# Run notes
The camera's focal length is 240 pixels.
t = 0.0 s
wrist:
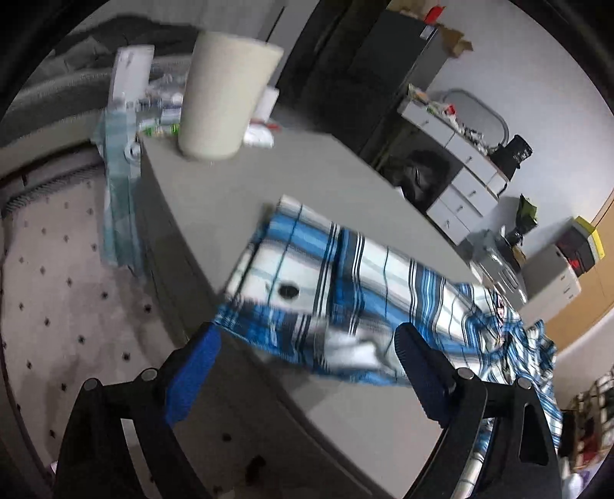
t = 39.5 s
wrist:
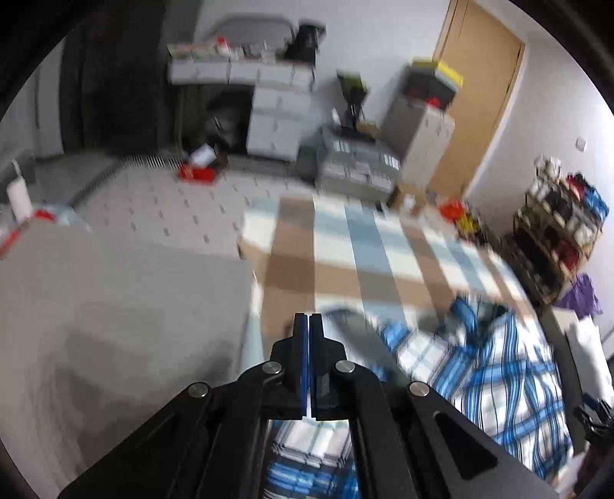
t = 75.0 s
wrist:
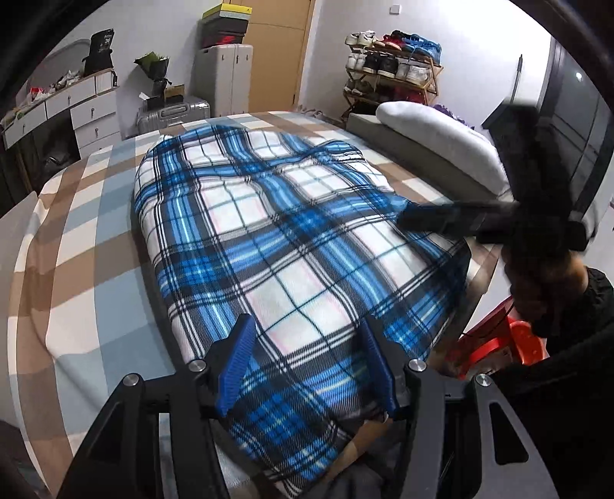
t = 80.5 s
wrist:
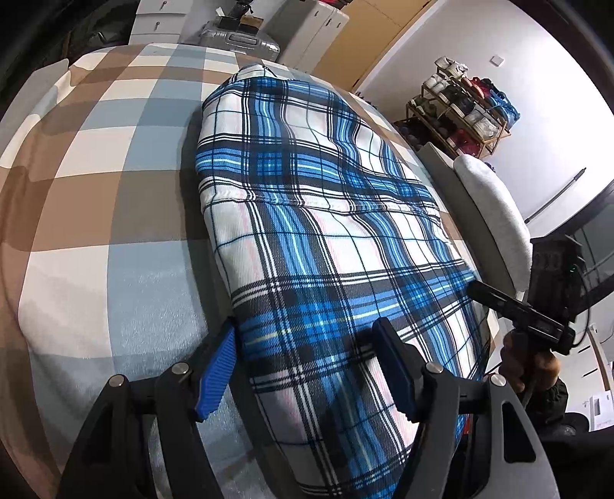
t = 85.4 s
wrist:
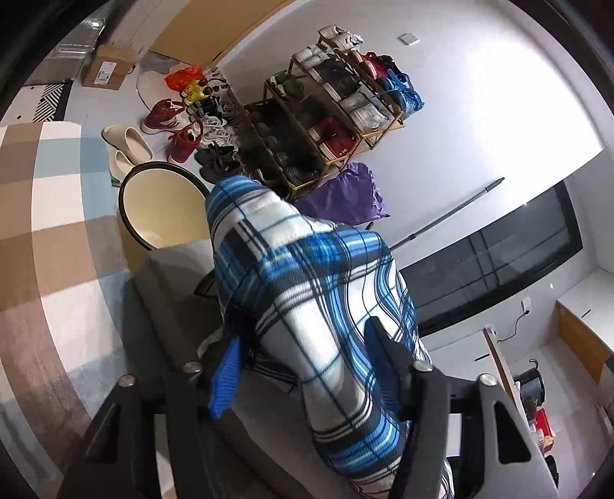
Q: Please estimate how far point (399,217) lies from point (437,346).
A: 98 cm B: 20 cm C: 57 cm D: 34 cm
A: A
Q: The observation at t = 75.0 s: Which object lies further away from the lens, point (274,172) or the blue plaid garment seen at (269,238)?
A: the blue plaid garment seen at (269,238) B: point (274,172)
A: B
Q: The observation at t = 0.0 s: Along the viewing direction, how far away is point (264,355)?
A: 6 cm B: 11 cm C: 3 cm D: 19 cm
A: B
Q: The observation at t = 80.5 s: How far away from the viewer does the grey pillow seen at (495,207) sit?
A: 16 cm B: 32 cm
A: B
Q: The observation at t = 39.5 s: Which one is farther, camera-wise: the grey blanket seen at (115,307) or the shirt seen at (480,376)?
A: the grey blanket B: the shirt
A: B
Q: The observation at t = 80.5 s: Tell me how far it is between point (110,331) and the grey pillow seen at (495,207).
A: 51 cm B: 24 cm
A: A
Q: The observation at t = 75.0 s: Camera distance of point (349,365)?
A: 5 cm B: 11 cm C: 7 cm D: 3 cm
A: B
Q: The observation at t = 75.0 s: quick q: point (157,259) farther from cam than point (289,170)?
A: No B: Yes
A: A
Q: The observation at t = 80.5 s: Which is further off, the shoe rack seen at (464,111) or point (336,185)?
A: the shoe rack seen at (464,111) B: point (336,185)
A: A
